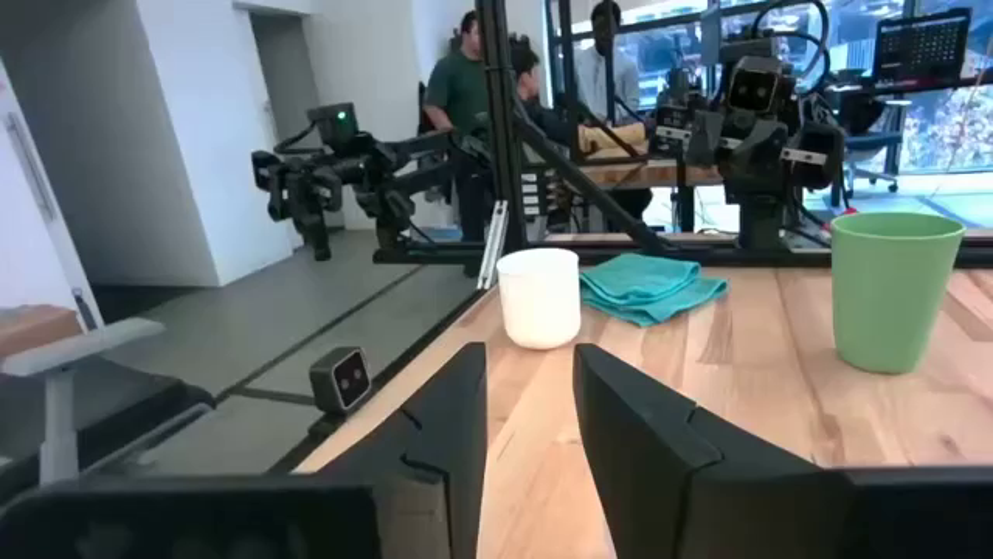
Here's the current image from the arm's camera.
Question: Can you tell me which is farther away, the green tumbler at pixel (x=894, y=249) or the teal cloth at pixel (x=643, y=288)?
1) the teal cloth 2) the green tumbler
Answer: 1

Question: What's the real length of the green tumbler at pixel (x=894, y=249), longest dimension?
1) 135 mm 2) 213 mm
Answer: 1

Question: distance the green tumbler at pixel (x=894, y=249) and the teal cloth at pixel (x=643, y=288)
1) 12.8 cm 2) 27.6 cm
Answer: 2

